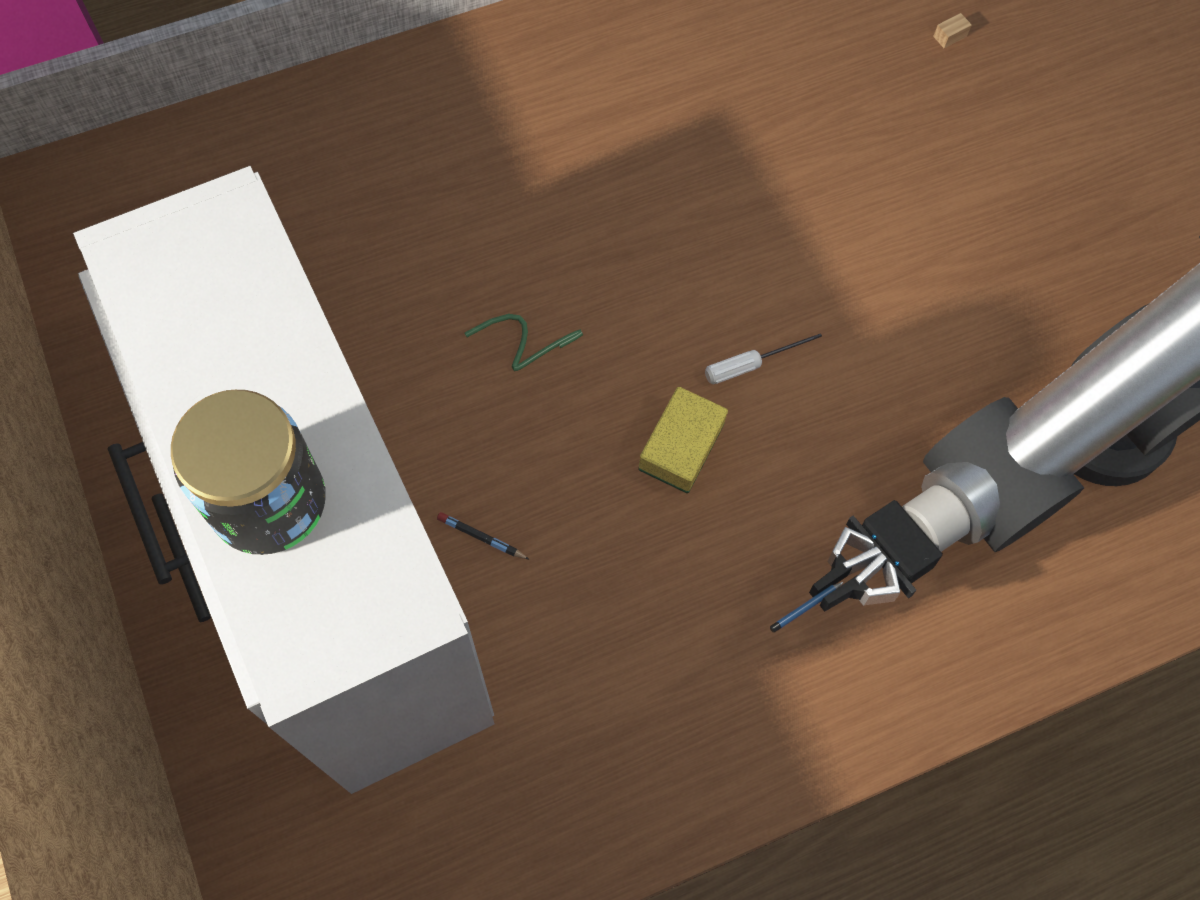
Operator: Depth to the pen at pixel x=803, y=608, please. Write numbers in words.
Robot: one hundred twenty centimetres
Operator: In this image, is the screwdriver at pixel x=744, y=363 over 200 centimetres away from the camera?
Robot: no
Operator: Distance from camera to the spot at pixel x=806, y=609 minus distance to the spot at pixel x=298, y=277: what is it? Write numbers in words.
Robot: seventeen centimetres
